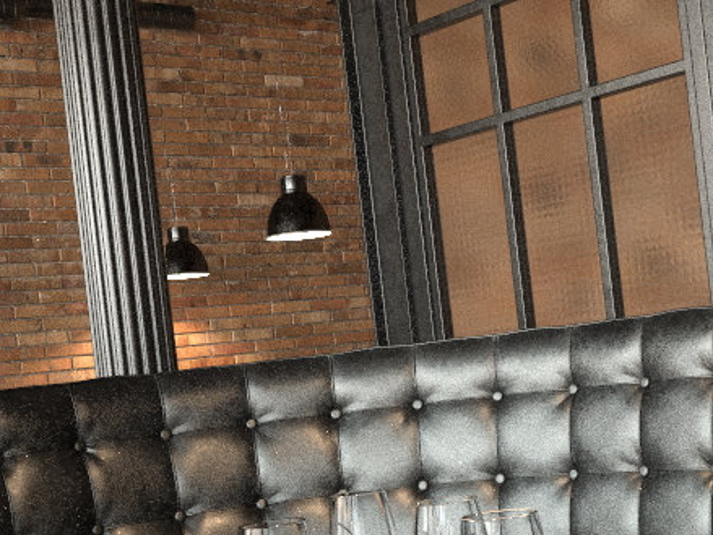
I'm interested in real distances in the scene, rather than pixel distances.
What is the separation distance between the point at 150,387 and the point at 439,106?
126 cm

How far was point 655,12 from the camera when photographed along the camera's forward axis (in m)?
3.31

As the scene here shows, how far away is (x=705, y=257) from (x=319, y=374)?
2.97 feet

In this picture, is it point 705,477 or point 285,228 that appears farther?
point 285,228

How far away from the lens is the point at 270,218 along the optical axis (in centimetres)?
628

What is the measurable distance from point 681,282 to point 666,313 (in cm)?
53

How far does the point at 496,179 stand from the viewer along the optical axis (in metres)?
3.76

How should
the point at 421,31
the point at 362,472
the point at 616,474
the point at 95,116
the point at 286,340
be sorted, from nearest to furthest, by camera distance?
the point at 616,474 → the point at 362,472 → the point at 95,116 → the point at 421,31 → the point at 286,340

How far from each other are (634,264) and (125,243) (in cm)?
124

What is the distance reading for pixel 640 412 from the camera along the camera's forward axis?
9.05 ft

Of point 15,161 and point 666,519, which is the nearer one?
point 666,519

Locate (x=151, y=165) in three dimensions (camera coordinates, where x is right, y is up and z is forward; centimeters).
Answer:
(-50, 25, 371)

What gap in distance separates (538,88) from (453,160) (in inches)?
14.4

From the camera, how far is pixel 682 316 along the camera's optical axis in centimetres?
272

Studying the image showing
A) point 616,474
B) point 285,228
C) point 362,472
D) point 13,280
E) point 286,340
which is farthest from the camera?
point 286,340

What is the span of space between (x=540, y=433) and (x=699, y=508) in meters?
0.43

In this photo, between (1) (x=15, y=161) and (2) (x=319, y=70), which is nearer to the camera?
(1) (x=15, y=161)

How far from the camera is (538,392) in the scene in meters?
2.95

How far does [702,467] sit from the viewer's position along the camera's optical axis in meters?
2.62

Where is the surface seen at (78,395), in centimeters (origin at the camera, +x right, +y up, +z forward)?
(-56, -26, 302)

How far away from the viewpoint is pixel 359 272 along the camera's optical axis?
9109 mm

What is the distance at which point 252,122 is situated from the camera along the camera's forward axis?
8774 mm

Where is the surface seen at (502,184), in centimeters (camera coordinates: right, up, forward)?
(38, 21, 371)
